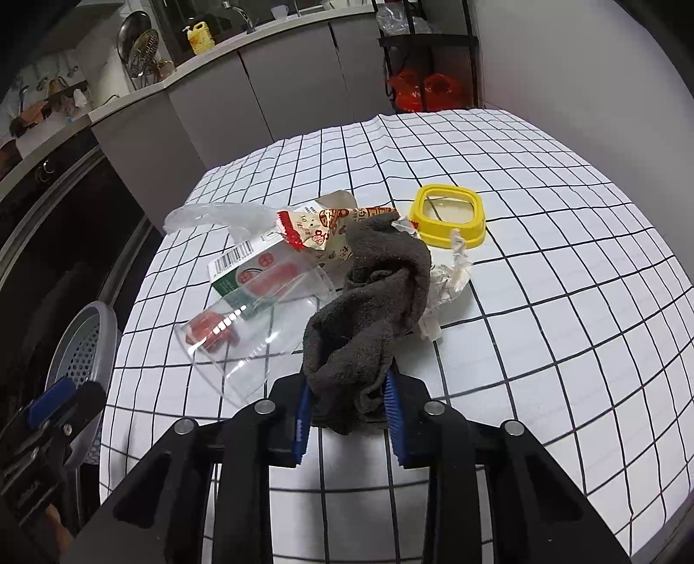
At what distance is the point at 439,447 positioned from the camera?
6.2 centimetres

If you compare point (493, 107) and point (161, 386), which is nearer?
point (161, 386)

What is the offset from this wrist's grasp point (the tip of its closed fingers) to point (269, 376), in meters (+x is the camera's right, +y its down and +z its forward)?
(-0.055, 0.019, 0.044)

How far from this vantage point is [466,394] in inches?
5.37

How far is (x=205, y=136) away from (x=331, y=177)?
965 mm

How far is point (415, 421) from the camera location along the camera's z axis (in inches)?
2.96

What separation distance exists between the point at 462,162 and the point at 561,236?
0.513ft

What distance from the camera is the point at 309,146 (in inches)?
15.84

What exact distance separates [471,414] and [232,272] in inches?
6.96

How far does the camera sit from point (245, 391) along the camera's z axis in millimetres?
169

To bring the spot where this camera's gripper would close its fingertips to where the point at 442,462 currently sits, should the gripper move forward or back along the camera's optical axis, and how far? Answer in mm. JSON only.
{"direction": "back", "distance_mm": 74}

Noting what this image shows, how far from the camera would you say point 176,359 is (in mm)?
200

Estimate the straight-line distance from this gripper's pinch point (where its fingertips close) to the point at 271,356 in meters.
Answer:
0.08

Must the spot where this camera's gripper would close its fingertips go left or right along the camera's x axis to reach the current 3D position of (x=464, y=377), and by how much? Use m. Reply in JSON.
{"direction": "right", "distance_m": 0.068}

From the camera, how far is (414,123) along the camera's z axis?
385 mm

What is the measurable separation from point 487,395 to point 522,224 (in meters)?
0.16

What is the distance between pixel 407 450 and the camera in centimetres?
6.4

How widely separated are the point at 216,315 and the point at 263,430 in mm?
148

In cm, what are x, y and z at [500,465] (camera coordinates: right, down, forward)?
(4.3, 4.8, 5.6)

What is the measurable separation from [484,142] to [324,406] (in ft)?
1.31

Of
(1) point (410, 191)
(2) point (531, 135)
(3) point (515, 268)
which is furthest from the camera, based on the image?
(2) point (531, 135)

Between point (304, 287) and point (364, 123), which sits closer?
point (304, 287)

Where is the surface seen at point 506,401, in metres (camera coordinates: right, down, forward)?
(0.092, 0.061, 0.127)

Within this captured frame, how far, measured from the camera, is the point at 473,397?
134mm

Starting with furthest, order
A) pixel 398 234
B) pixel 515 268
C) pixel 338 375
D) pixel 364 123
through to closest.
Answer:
pixel 364 123, pixel 515 268, pixel 398 234, pixel 338 375

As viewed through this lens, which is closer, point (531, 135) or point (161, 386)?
point (161, 386)

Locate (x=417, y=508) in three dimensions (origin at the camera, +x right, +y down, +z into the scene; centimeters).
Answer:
(3.6, 11.1, 10.4)
